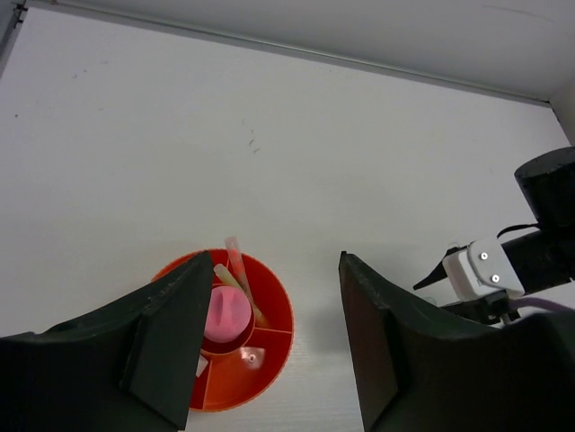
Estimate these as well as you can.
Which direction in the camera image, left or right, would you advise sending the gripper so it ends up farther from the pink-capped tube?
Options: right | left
right
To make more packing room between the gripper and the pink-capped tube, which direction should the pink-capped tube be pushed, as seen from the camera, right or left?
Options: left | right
left
